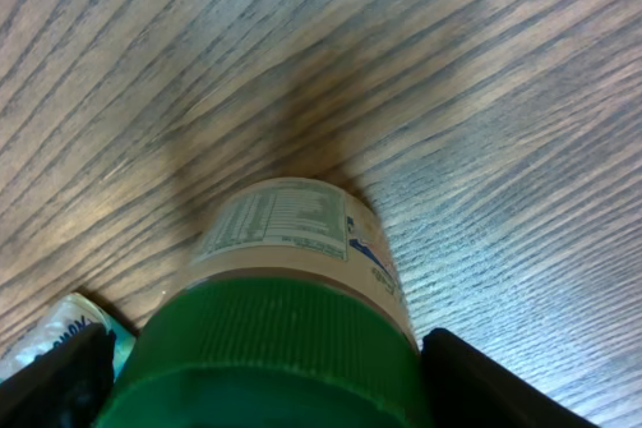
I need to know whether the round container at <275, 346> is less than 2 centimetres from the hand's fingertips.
no
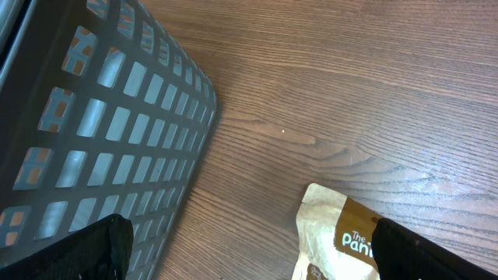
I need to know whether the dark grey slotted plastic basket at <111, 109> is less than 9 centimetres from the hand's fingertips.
no
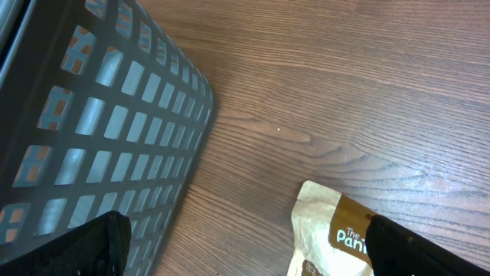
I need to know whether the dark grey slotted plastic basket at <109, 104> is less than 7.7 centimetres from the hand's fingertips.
no
